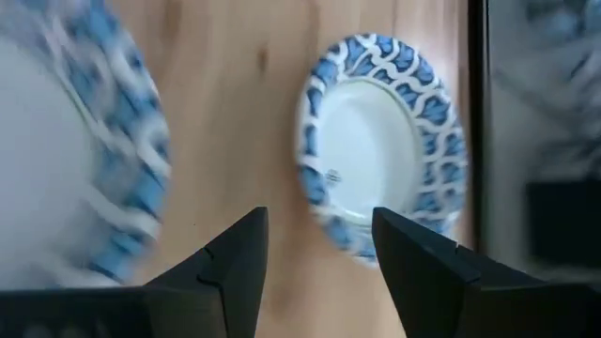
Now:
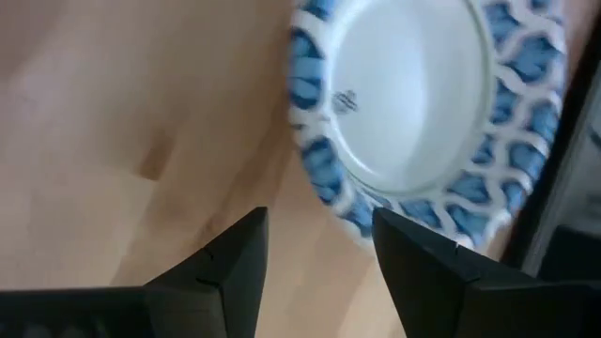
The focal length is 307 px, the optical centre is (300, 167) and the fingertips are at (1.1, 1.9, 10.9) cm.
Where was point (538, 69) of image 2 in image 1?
[441, 116]
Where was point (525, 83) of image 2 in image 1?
[436, 125]
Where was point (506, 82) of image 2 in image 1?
[425, 127]
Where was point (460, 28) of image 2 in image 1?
[385, 105]
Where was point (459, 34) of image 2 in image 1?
[386, 108]
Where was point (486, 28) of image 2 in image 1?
[402, 100]
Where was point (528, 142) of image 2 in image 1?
[452, 162]
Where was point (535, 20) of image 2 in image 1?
[428, 90]
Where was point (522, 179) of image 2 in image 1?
[457, 187]
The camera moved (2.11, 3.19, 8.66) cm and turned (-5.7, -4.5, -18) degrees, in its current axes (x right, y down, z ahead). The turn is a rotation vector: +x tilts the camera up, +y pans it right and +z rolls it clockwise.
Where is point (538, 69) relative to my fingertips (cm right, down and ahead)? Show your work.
Match in image 1: (441, 116)
Lens distortion: small
Without the rotation = (441, 116) rotated by (5.7, 4.5, 18) degrees = (488, 135)
Shift in y = 135 − 69 = 66 px
Pixels from centre = 135 − 167 = -32 px
Depth = (focal length × move down − pixels from centre × move ahead) ÷ shift = (307 × 3.19 − (-32) × 8.66) ÷ 66 = (979.33 − (-277.12)) ÷ 66 = 1256.45 ÷ 66 = 19.0 cm
Right of the camera ≈ 15.0 cm
Down from the camera ≈ -6.2 cm
From the fingertips = (right, down, depth) − fingertips = (15.0, -6.2, 19.0) − (1.1, 1.9, 10.9) = (13.9, -8.1, 8.1) cm
Between the fingers? no
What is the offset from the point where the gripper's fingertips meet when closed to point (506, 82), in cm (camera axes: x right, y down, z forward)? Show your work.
Match in image 1: (425, 127)
Lens distortion: small
Without the rotation = (425, 127) rotated by (5.7, 4.5, 18) degrees = (467, 141)
Shift in y = 141 − 82 = 59 px
Pixels from centre = 141 − 167 = -26 px
Depth = (focal length × move down − pixels from centre × move ahead) ÷ shift = (307 × 3.19 − (-26) × 8.66) ÷ 59 = (979.33 − (-225.16)) ÷ 59 = 1204.49 ÷ 59 = 20.4 cm
Right of the camera ≈ 13.9 cm
Down from the camera ≈ -5.7 cm
From the fingertips = (right, down, depth) − fingertips = (13.9, -5.7, 20.4) − (1.1, 1.9, 10.9) = (12.8, -7.6, 9.5) cm
Between the fingers? no
